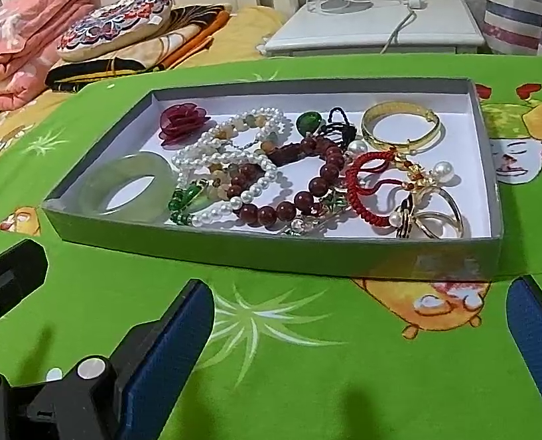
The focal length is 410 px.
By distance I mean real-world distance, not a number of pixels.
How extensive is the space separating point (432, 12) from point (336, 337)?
1.03 m

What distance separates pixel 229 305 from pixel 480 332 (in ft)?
0.41

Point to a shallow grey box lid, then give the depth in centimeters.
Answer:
(253, 246), 20.5 centimeters

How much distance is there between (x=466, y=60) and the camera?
1.180 feet

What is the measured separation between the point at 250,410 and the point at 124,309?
0.10 m

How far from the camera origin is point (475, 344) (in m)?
0.16

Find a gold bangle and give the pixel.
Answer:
(401, 127)

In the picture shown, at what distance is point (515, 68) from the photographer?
13.06 inches

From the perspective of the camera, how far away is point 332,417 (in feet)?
0.51

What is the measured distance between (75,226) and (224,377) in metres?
0.15

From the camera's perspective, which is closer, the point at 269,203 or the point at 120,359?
the point at 120,359

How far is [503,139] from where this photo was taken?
257mm

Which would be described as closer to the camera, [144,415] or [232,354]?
[144,415]

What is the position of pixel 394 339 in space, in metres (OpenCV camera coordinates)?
(0.054, 0.056, 0.175)

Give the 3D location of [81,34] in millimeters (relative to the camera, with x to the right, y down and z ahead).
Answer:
(-548, -476, 958)

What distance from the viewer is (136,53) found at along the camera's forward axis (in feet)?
3.12

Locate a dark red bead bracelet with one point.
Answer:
(267,216)

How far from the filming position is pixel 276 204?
257 millimetres

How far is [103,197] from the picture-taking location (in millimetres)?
299

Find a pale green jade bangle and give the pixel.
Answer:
(131, 181)

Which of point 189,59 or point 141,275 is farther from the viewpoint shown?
point 189,59

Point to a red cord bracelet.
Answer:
(369, 195)
